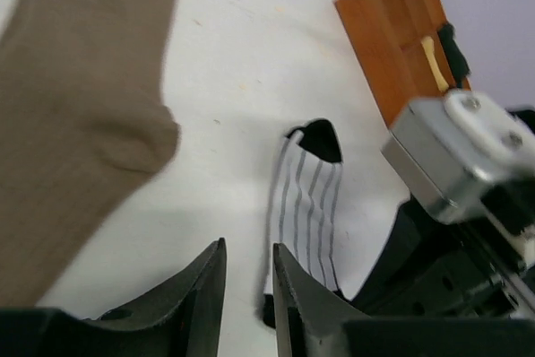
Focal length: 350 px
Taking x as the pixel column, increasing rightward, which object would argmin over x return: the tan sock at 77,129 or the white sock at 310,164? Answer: the tan sock
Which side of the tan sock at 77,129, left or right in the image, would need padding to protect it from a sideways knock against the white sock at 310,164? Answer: right
